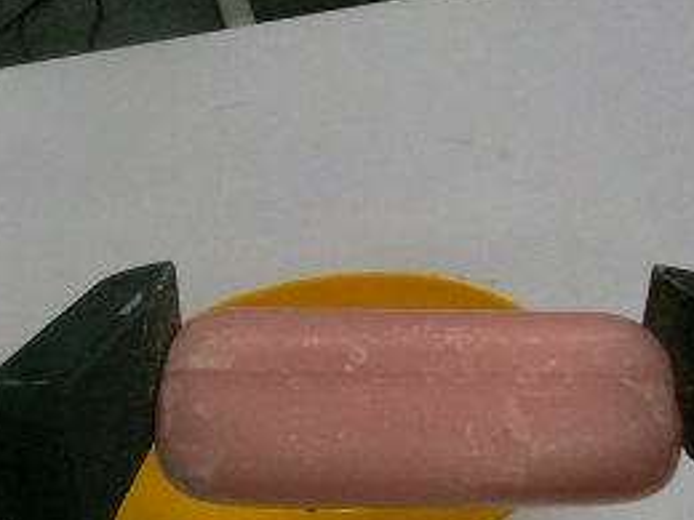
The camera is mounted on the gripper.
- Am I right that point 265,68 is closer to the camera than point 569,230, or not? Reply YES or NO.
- NO.
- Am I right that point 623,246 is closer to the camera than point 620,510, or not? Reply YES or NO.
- NO.
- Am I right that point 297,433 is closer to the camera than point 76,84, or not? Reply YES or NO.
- YES.
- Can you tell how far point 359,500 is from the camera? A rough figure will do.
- 8 centimetres.
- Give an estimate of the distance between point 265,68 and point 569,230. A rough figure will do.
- 17 centimetres.
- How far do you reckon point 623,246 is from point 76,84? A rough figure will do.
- 26 centimetres.
